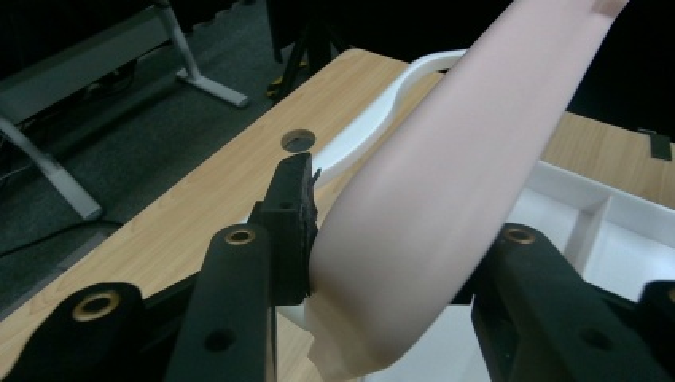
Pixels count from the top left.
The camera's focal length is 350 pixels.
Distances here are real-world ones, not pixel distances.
[INFO] the spot at pixel [519, 174] to the spot at pixel [126, 118] dist: 77.6 inches
[INFO] depth of the spot at pixel [519, 174]: 2.9 inches
[INFO] the spot at pixel [123, 121] depth (from camera): 65.7 inches
[INFO] depth at the spot at pixel [397, 215]: 2.7 inches
[INFO] farther from camera (the spot at pixel [349, 307] vs the spot at pixel [152, 37]): the spot at pixel [152, 37]
